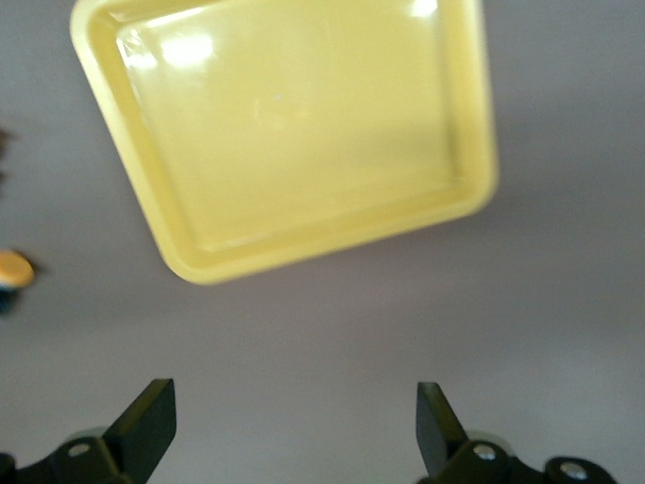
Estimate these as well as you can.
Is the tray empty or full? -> The part of the tray in view is empty.
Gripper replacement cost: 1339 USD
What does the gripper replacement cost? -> 1339 USD
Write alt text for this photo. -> A shiny yellow tray lies on a plain grey surface, with two black gripper fingers at the bottom edge.
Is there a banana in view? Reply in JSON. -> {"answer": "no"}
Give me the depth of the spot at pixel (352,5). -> 36.6 cm
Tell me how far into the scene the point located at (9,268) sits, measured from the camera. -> 39.7 cm
